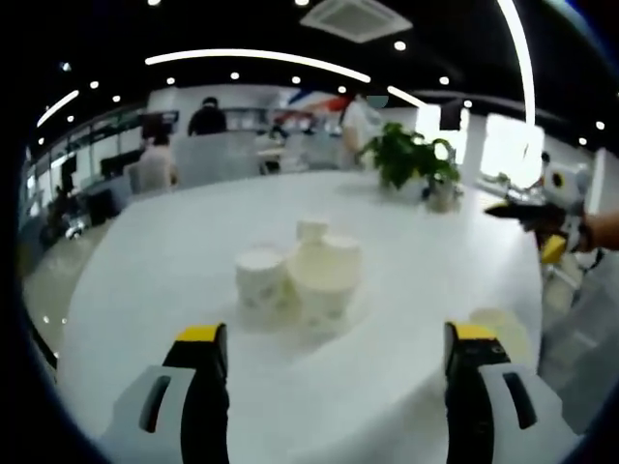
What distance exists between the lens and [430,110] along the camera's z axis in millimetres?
4468

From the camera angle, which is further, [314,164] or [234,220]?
[314,164]

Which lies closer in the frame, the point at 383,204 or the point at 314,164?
the point at 383,204

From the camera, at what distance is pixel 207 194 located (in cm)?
69.9

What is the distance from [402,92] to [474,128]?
2.06 m

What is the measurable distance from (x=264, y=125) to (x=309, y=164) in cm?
277.3

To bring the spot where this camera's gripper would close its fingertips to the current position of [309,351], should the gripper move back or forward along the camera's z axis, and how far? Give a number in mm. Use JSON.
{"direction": "forward", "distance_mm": 74}

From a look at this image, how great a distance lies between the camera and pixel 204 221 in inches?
18.58

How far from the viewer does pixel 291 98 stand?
171.28 inches

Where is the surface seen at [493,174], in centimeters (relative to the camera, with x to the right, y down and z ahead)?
(400.2, -153.9, 365.2)

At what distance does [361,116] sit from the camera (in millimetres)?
1323

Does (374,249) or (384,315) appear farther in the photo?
(374,249)

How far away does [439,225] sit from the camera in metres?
0.57

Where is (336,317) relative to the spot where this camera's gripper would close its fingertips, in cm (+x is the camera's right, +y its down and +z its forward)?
(1.0, 3.2, 7.7)

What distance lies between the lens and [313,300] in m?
0.18

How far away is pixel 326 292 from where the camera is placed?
17.7 centimetres

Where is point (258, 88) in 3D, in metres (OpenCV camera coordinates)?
(-1.696, -3.591, 3.784)

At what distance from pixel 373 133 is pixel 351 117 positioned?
0.21m

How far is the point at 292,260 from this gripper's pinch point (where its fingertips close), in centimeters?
9.4

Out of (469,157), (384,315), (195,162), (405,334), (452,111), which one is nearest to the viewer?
(405,334)

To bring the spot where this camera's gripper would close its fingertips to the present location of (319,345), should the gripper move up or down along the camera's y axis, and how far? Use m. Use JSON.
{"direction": "down", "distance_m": 0.069}

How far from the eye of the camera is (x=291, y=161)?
2.58 metres

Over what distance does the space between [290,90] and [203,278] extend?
5.58 meters

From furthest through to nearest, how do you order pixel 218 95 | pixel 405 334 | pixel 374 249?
1. pixel 218 95
2. pixel 374 249
3. pixel 405 334

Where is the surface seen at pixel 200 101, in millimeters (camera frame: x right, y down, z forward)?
(-2859, -3042, 3149)

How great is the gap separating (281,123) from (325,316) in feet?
17.52

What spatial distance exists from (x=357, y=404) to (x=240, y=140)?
3.670 feet
